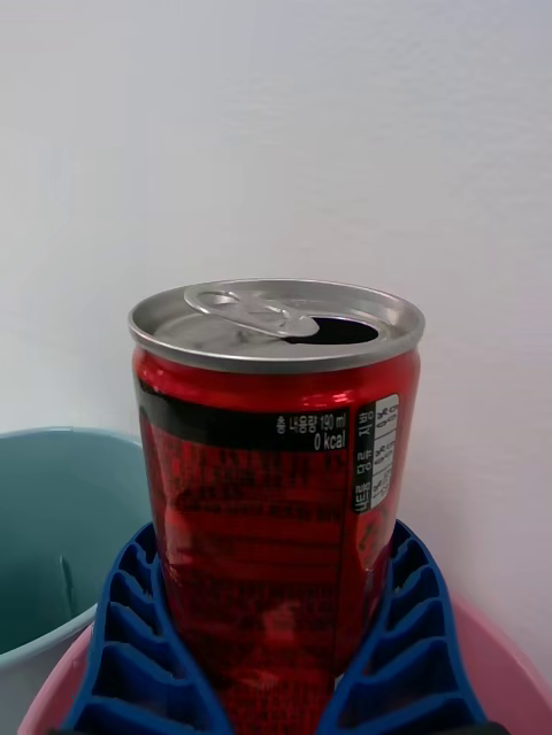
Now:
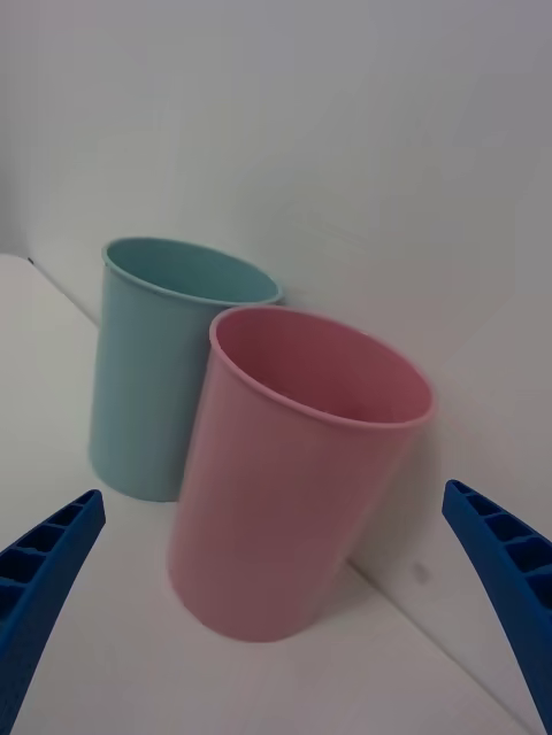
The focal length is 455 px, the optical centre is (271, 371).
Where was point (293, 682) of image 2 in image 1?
out of view
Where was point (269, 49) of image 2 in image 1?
[28, 91]
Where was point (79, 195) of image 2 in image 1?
out of view
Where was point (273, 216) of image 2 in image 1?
[125, 354]
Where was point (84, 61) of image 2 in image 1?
out of view
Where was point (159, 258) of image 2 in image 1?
out of view
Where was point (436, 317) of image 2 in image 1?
[466, 493]
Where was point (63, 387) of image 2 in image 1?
out of view
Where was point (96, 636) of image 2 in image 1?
out of view
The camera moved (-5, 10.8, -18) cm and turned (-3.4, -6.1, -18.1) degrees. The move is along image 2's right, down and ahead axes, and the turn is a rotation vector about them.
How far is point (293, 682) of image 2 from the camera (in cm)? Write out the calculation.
Same point in image 1: out of view, so can't triangulate
Depth ≈ 33.3 cm
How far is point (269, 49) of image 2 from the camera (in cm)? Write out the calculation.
Same point in image 1: (28, 91)
Lens distortion: too large to triangulate
Depth ≈ 42.5 cm
